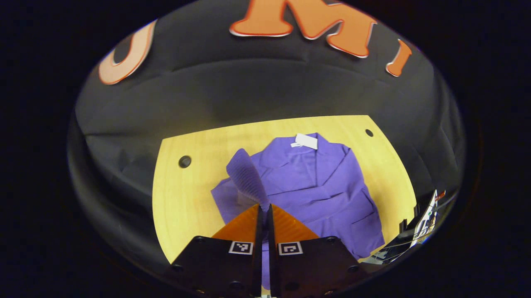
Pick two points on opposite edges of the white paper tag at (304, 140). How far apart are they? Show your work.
Actual span: about 9.1 cm
Edges: (295, 137), (317, 144)
Apparent span = sqrt((317 - 295)^2 + (144 - 137)^2) = 23 px
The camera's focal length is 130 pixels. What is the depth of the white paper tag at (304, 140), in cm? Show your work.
Distance = focal length * actual span / apparent span = 130 * 9.1 / 23 = 51.4 cm
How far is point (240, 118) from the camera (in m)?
0.508
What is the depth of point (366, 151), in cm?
48.3
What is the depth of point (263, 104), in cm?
45.0
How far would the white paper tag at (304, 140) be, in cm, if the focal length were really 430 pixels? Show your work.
Distance = focal length * actual span / apparent span = 430 * 9.1 / 23 = 170.1 cm
